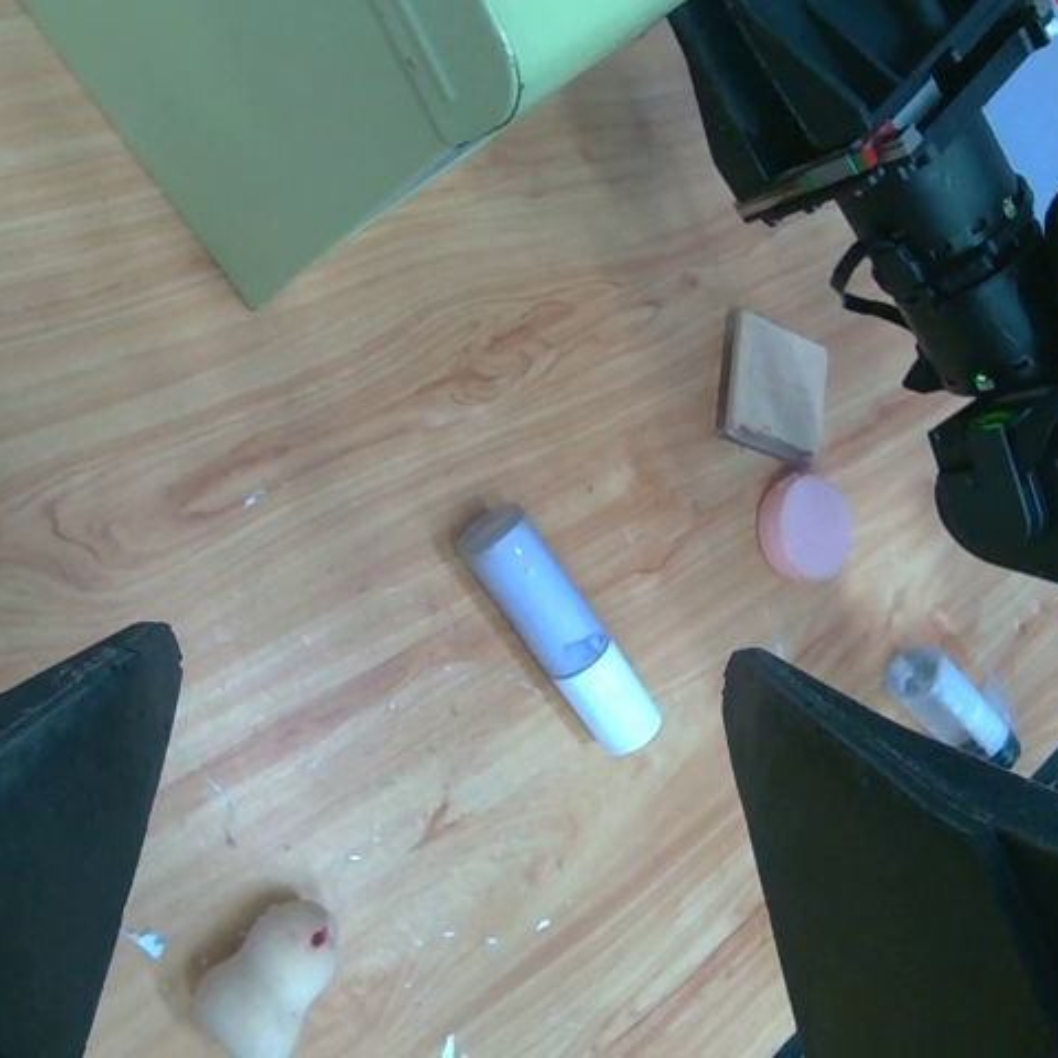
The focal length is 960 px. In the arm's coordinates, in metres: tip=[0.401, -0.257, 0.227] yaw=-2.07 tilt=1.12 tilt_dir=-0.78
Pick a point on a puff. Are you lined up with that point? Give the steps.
Puff: at (805, 525)
Where the gripper would land if lowered straight down: (151, 676)
Offset right in the picture: about 0.317 m
Offset up in the picture: about 0.085 m
Picture right, in the arm's axes = (cos(yaw), sin(yaw)) = (cos(-2.07), sin(-2.07)) = (-0.479, -0.878)
Picture up, in the arm's axes = (-sin(yaw), cos(yaw)) = (0.878, -0.479)
Move = offset right * picture right + offset up * picture up = 0.317 * (-0.479, -0.878) + 0.085 * (0.878, -0.479) = (-0.077, -0.319) m
Goal = tip + move = (0.401, -0.257) + (-0.077, -0.319) = (0.324, -0.576) m
Length of the move = sqrt((-0.077)^2 + (-0.319)^2) = 0.328 m
Lined up (within 0.02 m)? 0.328 >= 0.02, so no
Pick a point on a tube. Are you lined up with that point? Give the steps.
Tube: at (560, 633)
Where the gripper would land if lowered straight down: (151, 676)
Offset right in the picture: about 0.156 m
Offset up in the picture: about 0.021 m
Picture right, in the arm's axes = (cos(yaw), sin(yaw)) = (cos(-2.07), sin(-2.07)) = (-0.479, -0.878)
Picture up, in the arm's axes = (-sin(yaw), cos(yaw)) = (0.878, -0.479)
Move = offset right * picture right + offset up * picture up = 0.156 * (-0.479, -0.878) + 0.021 * (0.878, -0.479) = (-0.056, -0.147) m
Goal = tip + move = (0.401, -0.257) + (-0.056, -0.147) = (0.345, -0.404) m
Length of the move = sqrt((-0.056)^2 + (-0.147)^2) = 0.157 m
Lined up (within 0.02 m)? 0.157 >= 0.02, so no
